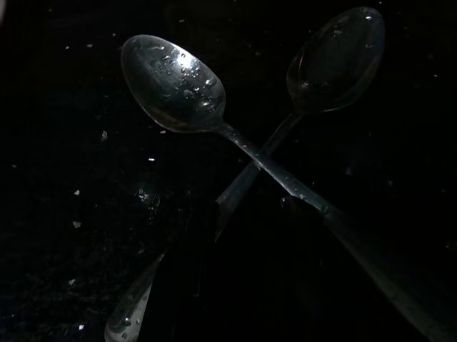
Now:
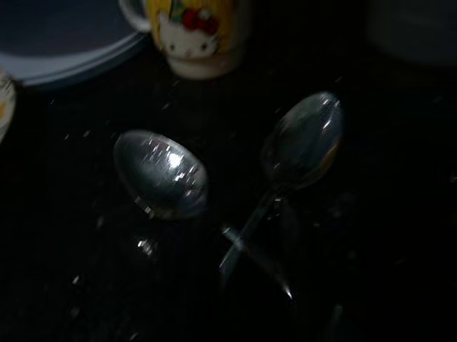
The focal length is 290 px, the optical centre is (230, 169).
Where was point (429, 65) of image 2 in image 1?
out of view
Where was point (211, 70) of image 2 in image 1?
out of view
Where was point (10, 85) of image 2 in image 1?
out of view
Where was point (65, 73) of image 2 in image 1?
out of view
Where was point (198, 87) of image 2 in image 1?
out of view
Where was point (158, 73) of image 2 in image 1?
out of view
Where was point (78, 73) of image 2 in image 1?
out of view
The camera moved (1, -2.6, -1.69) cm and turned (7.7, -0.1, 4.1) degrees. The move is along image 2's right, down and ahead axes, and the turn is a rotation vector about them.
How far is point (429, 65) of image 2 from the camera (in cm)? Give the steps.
Same point in image 1: out of view, so can't triangulate
Depth ≈ 24.0 cm
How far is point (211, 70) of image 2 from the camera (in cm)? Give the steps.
Same point in image 1: out of view, so can't triangulate
Depth ≈ 24.5 cm
